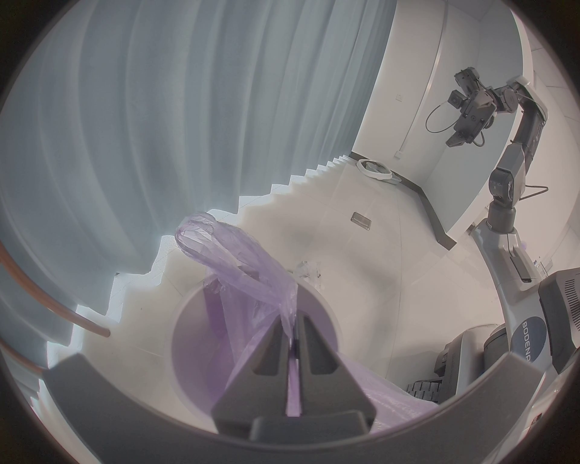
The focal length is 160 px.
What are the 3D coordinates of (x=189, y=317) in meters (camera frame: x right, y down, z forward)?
(-0.141, 0.119, 0.180)

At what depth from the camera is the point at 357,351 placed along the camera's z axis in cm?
39.2

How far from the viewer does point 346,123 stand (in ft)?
3.755

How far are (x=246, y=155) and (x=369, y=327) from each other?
0.763 meters

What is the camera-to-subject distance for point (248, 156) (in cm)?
54.4

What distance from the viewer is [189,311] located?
0.181 meters

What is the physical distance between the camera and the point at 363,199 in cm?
106.6

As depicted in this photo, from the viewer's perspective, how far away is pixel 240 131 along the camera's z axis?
418 millimetres

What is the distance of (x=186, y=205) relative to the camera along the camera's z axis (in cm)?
40.4

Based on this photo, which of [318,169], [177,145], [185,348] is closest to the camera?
[185,348]

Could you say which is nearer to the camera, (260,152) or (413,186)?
(260,152)

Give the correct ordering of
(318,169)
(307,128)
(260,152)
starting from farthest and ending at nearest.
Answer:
(318,169), (307,128), (260,152)

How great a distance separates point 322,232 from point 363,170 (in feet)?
3.821

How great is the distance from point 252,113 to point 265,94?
3.47 inches

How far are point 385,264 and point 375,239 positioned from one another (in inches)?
6.33

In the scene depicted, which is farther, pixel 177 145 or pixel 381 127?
pixel 381 127

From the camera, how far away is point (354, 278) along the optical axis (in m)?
0.588

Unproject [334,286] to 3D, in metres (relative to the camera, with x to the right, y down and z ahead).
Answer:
(0.168, 0.201, 0.551)

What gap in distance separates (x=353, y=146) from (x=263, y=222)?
1.690 meters

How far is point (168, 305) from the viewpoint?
35.3cm

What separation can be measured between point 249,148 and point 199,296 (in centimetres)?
51.4

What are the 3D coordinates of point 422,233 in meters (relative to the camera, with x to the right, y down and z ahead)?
(0.975, 0.008, 0.933)

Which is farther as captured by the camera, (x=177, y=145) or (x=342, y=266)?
(x=342, y=266)
